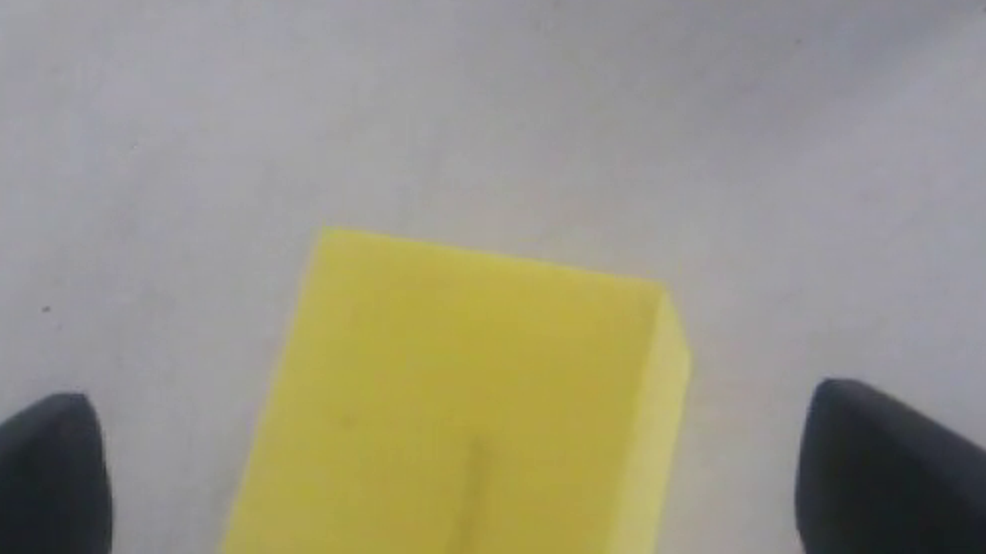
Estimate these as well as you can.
What's the remaining forward stroke to the yellow cube in m? No need to be exact. Number only.

0.02

